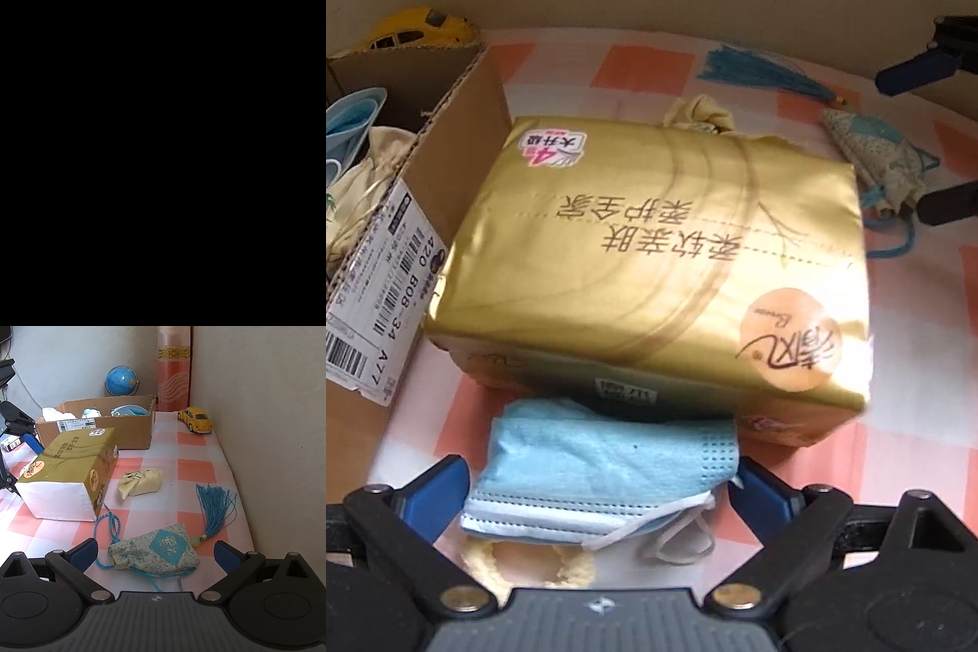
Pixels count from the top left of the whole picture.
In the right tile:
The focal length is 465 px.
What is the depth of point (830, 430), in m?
0.13
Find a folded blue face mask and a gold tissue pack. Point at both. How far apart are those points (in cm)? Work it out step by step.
Folded blue face mask: at (606, 470), depth ~ 13.0 cm
Gold tissue pack: at (668, 265), depth ~ 12.7 cm
Difference across the image ~ 6.1 cm
Depth difference = 13.0 - 12.7 = 0.3 cm
Distance = sqrt(difference across the image**2 + depth difference**2) = sqrt(6.1**2 + 0.3**2) = 6.1 cm
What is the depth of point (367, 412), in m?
0.16
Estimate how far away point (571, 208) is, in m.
0.14
